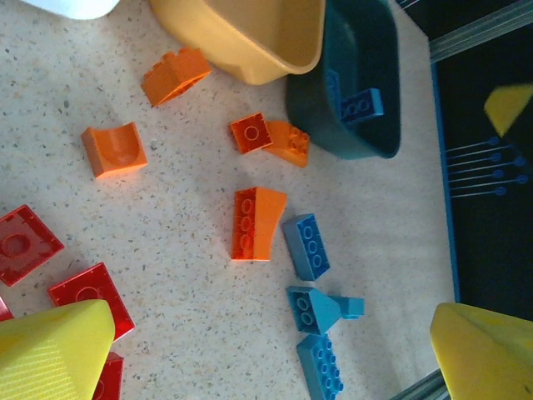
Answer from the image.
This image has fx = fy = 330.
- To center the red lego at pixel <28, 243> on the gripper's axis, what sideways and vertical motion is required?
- 13.2 centimetres left, 2.8 centimetres down
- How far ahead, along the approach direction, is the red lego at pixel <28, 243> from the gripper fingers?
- 7.5 centimetres
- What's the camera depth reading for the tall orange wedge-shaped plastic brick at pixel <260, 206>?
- 28.3 centimetres
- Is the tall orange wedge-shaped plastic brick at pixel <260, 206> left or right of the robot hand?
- left
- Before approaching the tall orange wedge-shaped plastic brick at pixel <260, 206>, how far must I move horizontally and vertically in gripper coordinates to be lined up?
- 1.0 centimetres left, 6.1 centimetres down
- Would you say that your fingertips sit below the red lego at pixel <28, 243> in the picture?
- yes
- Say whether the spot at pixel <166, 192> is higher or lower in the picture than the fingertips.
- higher
